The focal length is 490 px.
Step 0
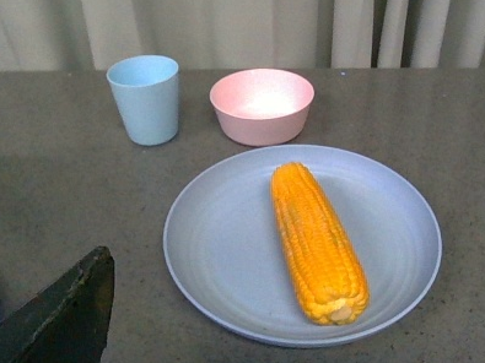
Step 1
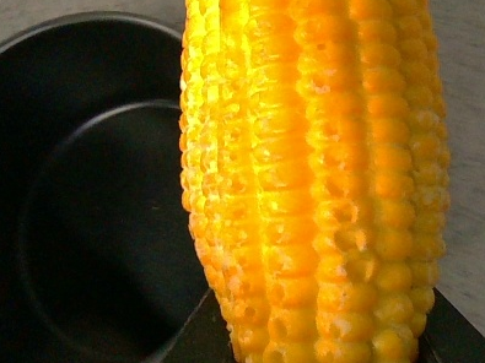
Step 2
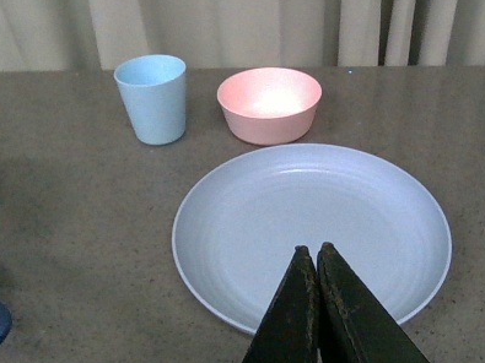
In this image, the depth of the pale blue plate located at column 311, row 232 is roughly 418 millimeters.
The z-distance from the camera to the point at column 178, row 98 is 519 millimeters.
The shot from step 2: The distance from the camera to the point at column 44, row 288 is 394 millimeters.
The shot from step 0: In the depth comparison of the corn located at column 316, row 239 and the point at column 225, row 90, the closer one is the corn located at column 316, row 239.
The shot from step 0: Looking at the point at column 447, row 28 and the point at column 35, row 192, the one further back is the point at column 447, row 28.
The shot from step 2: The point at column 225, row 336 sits 350 millimeters from the camera.
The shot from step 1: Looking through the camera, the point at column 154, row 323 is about 260 millimeters away.
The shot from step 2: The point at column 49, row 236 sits 442 millimeters from the camera.
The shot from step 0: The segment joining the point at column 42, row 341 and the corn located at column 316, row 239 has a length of 293 millimeters.
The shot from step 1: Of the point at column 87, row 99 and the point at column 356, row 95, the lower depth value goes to the point at column 356, row 95.
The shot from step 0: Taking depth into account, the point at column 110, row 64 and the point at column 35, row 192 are 283 millimeters apart.
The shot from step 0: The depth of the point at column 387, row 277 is 374 millimeters.
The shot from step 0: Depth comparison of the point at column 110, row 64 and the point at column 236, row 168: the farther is the point at column 110, row 64.
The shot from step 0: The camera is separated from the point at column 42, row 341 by 77 millimeters.
